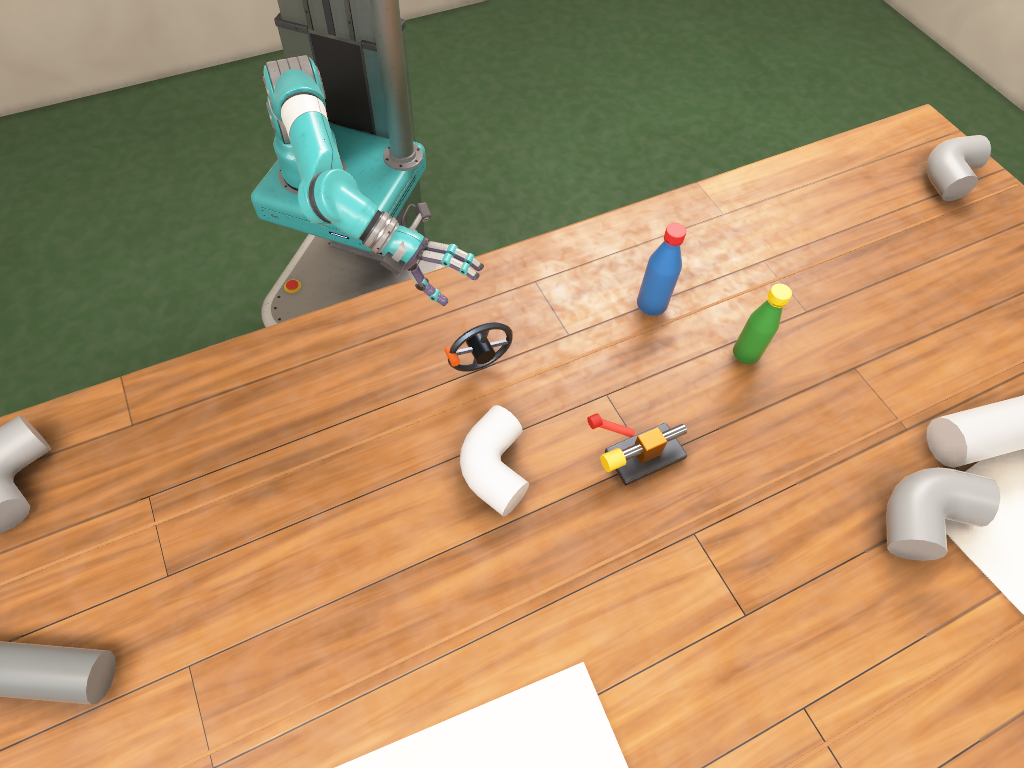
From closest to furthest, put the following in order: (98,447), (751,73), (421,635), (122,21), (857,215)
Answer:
(421,635) < (98,447) < (857,215) < (122,21) < (751,73)

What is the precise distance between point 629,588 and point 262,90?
2540 millimetres

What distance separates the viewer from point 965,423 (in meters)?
1.149

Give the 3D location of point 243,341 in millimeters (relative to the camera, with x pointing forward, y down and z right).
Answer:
(1282, -77, -485)

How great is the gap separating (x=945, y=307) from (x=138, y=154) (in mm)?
2603

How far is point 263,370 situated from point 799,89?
2613 millimetres

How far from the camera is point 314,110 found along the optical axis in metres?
1.072

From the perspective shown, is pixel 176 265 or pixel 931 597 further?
pixel 176 265

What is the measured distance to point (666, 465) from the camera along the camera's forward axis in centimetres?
116.9

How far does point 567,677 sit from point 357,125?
1.286m

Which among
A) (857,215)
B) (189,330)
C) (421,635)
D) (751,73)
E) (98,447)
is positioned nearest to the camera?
(421,635)

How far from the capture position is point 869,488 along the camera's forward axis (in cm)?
117.6

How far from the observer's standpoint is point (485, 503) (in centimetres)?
113.8

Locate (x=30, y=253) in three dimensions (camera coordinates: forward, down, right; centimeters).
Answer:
(232.7, -42.8, -157.9)

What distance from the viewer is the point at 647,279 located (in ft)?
4.194

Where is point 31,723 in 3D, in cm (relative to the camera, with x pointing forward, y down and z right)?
(95.2, 45.5, -64.4)

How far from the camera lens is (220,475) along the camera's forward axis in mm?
1146

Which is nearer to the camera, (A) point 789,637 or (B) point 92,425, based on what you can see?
(A) point 789,637

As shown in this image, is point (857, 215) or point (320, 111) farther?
point (857, 215)

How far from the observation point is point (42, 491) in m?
1.121

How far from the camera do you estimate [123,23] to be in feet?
8.514

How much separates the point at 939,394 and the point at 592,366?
2.054ft

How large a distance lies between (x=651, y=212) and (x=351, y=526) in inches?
34.68
